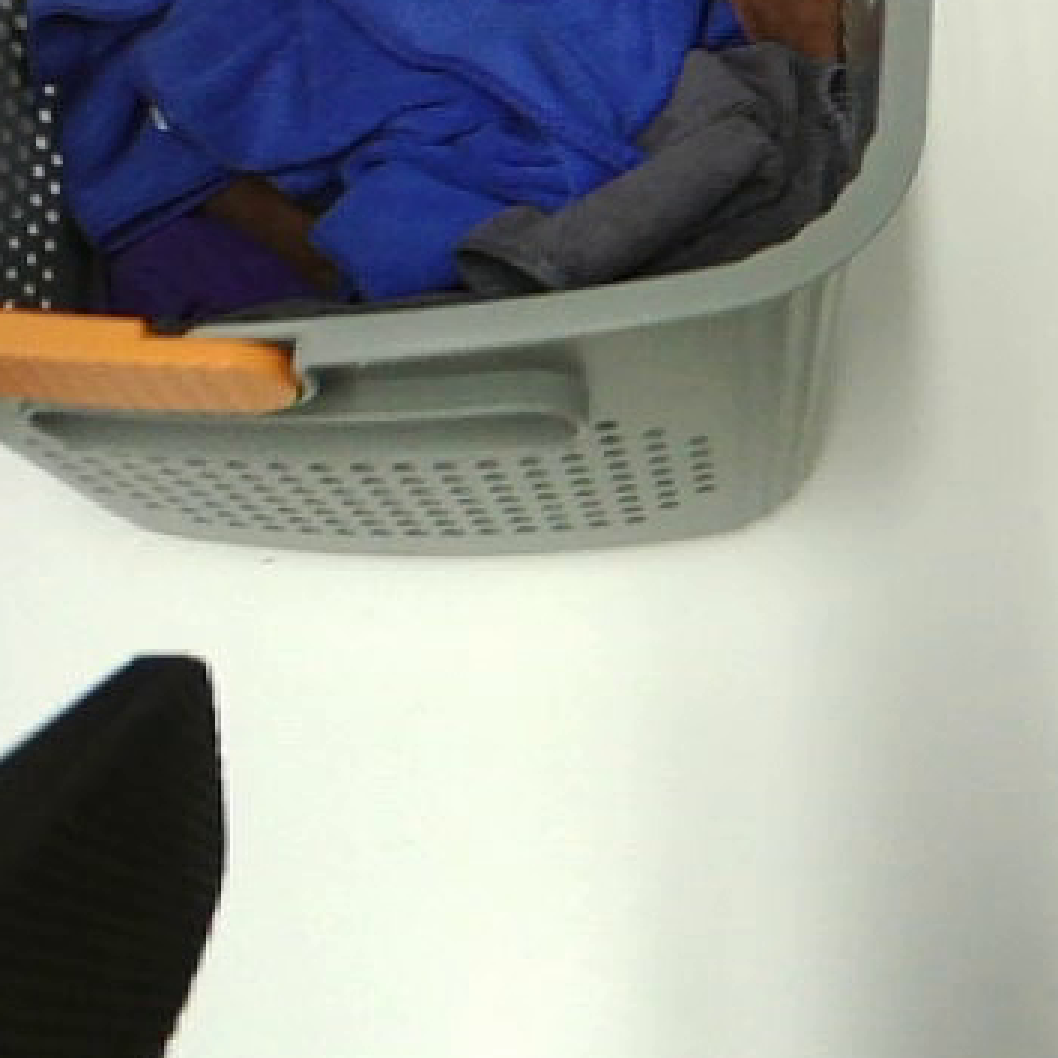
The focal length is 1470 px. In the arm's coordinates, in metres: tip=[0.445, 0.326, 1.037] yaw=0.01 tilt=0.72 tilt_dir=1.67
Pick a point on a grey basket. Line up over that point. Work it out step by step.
Grey basket: at (482, 419)
Spot straight below the gripper: (709, 868)
Error right in the image ≈ -0.048 m
Error up in the image ≈ 0.088 m
Image right, in the arm's axes = (cos(yaw), sin(yaw)) = (cos(0.01), sin(0.01)) = (1.000, 0.010)
Image up, in the arm's axes = (-sin(yaw), cos(yaw)) = (-0.010, 1.000)
Move = error right * image right + error up * image up = -0.048 * (1.000, 0.010) + 0.088 * (-0.010, 1.000) = (-0.049, 0.088) m
Target = tip + move = (0.445, 0.326) + (-0.049, 0.088) = (0.396, 0.414) m
Length of the move = sqrt((-0.049)^2 + 0.088^2) = 0.101 m
Lined up before the move (within 0.02 m)? 0.101 >= 0.02, so no
